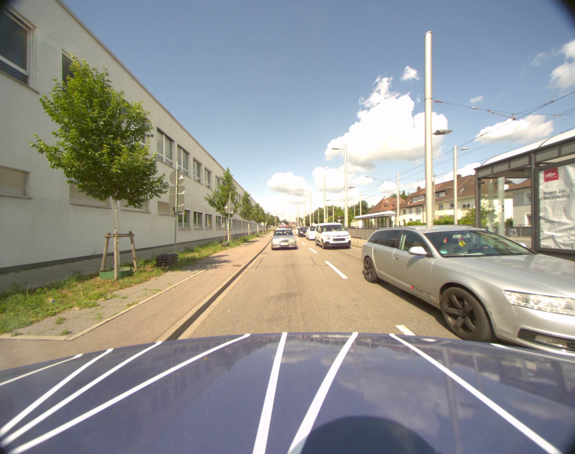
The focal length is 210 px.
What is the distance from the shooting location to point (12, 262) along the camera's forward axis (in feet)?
20.7

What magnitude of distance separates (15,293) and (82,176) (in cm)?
279

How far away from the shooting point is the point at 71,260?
8.12 meters

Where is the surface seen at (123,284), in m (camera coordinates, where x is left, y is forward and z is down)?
(4.34, 5.48, 1.54)

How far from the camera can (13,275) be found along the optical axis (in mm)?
6314

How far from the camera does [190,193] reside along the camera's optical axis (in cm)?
1886

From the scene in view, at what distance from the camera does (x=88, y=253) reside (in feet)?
29.0

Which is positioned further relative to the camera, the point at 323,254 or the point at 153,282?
the point at 323,254

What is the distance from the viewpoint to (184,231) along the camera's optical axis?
17.5m

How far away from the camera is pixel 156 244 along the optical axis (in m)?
13.7

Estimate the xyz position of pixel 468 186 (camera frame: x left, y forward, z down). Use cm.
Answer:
(-3251, 3810, -724)

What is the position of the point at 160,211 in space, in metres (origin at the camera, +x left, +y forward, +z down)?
(8.69, 14.14, -1.07)

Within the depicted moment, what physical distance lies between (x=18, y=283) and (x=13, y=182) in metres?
3.27

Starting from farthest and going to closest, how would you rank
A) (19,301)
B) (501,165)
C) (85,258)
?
1. (85,258)
2. (501,165)
3. (19,301)

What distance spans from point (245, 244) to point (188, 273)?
1148 cm

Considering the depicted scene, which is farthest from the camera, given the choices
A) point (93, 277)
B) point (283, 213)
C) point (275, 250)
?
point (283, 213)

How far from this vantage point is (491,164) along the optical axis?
599 centimetres

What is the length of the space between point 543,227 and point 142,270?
11205 mm

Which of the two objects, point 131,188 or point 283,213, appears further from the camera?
point 283,213

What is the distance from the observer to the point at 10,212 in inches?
248

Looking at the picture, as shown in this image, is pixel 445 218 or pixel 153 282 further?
pixel 445 218

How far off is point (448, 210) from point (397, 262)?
4601 cm

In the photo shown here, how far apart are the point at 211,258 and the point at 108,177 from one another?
624 centimetres
